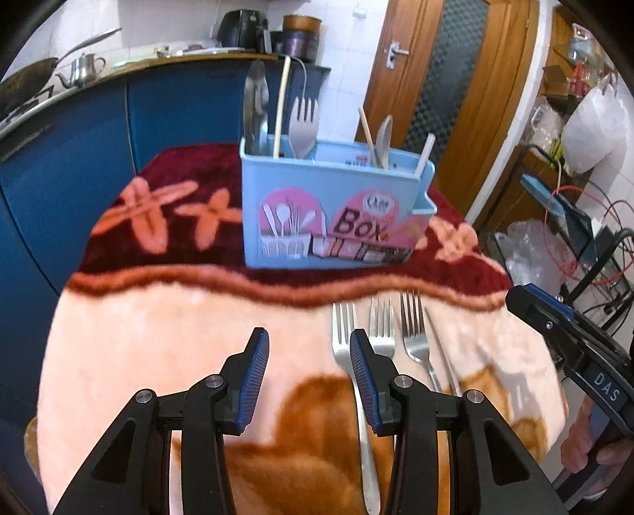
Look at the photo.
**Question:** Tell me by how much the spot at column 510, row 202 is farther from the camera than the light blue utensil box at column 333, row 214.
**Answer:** 41.3 centimeters

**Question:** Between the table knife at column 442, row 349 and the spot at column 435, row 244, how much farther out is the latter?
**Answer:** 13.3 centimeters

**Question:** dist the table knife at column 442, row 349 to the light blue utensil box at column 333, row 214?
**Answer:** 15.6 centimeters

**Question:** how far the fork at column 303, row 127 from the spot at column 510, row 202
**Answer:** 81.4 centimeters

